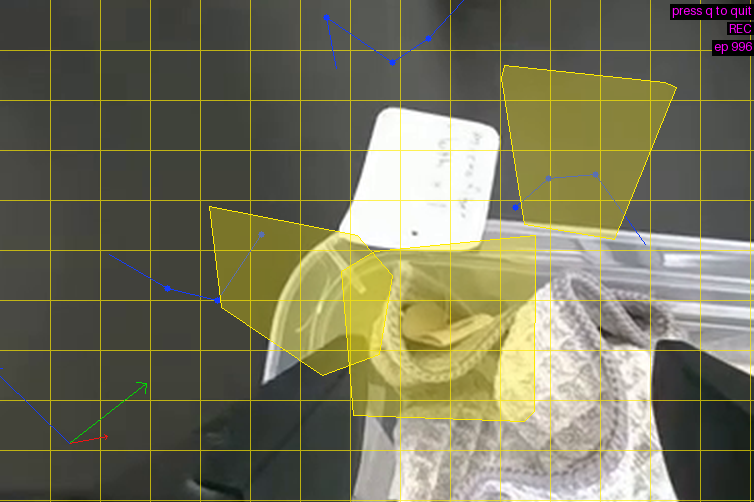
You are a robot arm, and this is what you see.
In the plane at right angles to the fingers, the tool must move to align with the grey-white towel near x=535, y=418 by 0.007 meters right and 0.032 meters down.
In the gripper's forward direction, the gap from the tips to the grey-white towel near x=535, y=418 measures 0.029 meters.
